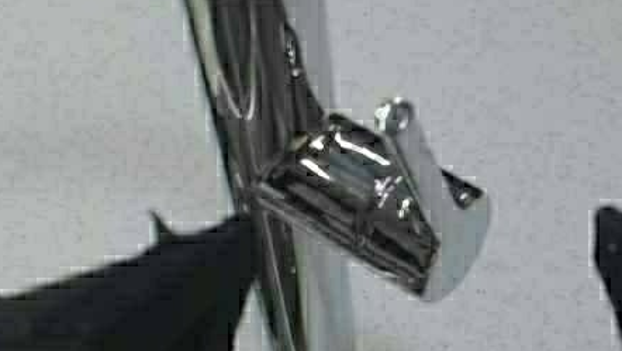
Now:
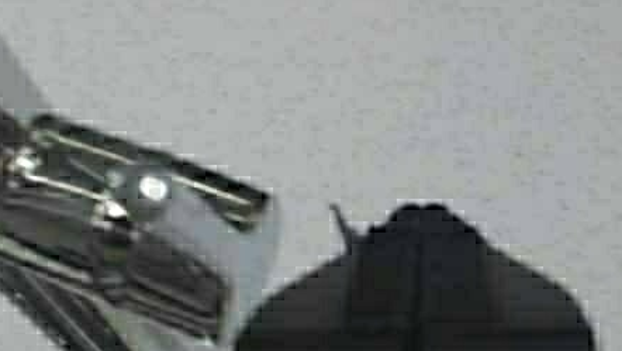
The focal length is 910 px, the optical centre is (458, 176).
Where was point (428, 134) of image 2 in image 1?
[526, 183]
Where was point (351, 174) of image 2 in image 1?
hidden
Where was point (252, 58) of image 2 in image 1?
[383, 88]
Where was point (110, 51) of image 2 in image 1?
hidden
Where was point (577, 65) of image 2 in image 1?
out of view
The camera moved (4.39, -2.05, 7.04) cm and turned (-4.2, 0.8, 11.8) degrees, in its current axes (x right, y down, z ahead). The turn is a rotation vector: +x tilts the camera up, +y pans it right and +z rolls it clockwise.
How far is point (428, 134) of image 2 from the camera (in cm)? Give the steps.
Match in image 1: (526, 183)
Lens distortion: small
With the camera's turn undone = (526, 183) rotated by (4.2, -0.8, -11.8) degrees = (507, 104)
Parallax in x = 507 - 428 = 79 px
Pixels from centre = 507 - 458 = 49 px
Depth = (focal length × move right - pixels from centre × move ahead) / parallax = (910 × 4.39 - 49 × 7.04) / 79 = (3994.9 - 344.96) / 79 = 3649.94 / 79 = 46.2 cm
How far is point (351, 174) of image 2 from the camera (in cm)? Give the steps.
Match in image 1: hidden, so can't triangulate
Depth by eye ≈ 45.2 cm
